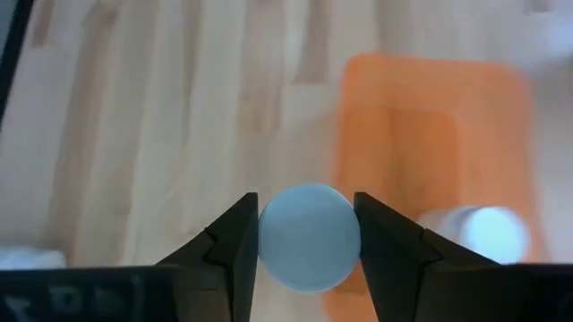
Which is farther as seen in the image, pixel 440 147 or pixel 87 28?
pixel 87 28

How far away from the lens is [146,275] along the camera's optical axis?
3.5 cm

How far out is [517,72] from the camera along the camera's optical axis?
270mm

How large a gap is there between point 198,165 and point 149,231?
0.070 m

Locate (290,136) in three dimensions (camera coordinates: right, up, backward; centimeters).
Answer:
(0.5, 2.1, -26.6)

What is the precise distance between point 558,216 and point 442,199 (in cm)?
9.4

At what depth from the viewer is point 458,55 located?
27.7cm

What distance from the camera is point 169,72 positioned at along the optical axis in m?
0.287

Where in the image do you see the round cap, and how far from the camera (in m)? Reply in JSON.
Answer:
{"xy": [310, 236], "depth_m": 0.097}

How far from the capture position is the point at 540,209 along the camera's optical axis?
242 millimetres

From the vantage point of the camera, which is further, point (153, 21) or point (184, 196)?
point (153, 21)

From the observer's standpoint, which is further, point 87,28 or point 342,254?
point 87,28

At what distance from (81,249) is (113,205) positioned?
0.045 metres

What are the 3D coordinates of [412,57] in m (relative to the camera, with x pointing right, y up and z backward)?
(0.122, 0.098, -0.278)

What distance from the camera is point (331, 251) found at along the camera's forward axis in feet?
0.314

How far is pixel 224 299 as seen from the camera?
63 millimetres

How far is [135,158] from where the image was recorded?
10.56 inches

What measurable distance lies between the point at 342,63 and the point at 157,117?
185 millimetres
